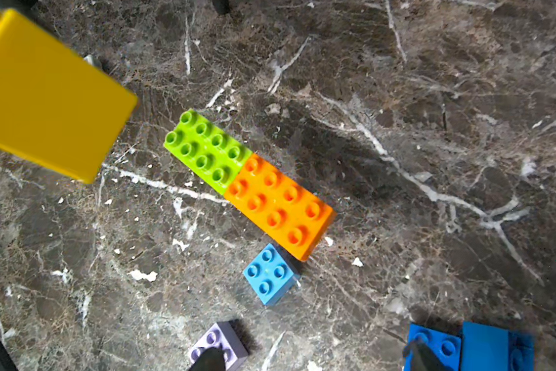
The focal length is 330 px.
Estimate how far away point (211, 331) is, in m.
0.258
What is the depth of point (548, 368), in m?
0.211
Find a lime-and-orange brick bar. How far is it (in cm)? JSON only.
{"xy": [251, 181], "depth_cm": 20.0}
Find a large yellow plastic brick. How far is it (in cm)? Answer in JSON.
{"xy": [20, 93], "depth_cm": 9.1}
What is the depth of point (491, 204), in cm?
25.1
